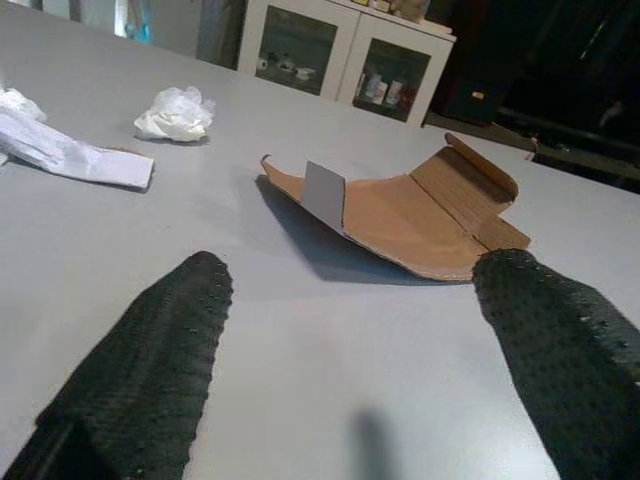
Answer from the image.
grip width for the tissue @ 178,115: 6 centimeters.
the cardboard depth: 34 centimeters.
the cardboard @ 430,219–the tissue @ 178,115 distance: 23 centimeters.
